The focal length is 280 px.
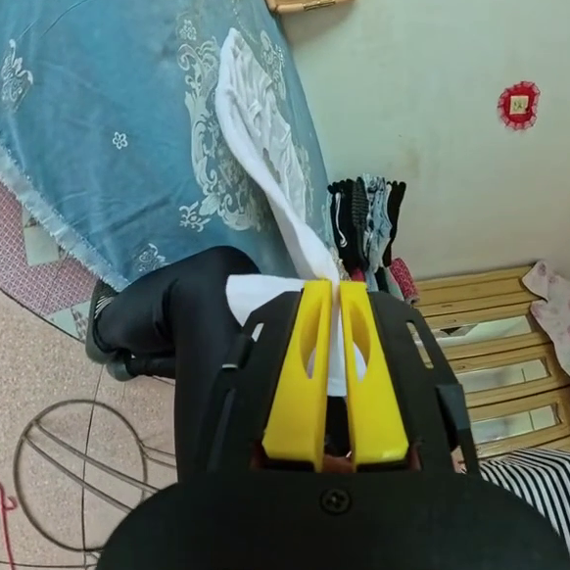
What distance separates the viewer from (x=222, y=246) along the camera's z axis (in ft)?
2.027

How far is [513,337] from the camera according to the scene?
2.173m

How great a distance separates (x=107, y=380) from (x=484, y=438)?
284.1 cm

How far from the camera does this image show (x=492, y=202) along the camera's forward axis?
1912 millimetres

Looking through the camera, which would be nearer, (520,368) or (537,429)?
(537,429)

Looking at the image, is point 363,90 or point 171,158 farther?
point 363,90

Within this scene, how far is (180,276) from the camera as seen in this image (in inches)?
22.67

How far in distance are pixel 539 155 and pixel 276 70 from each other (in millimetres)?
2062

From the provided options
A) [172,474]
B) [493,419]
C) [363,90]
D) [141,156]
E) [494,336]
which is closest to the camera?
[141,156]

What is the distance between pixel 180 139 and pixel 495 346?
3052 mm

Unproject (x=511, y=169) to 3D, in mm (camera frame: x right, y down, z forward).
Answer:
(1782, -970, 1605)

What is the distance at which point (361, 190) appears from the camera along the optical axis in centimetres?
178.1

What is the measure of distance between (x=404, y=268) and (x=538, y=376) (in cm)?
182.8

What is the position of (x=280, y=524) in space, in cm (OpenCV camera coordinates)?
(-0.3, 4.8, 4.3)

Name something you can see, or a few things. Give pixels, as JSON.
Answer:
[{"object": "bed", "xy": [76, 50]}, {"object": "shirt", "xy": [263, 138]}]

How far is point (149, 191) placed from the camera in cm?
49.0

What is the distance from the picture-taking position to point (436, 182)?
1.896 meters

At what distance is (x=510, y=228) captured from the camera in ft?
6.880
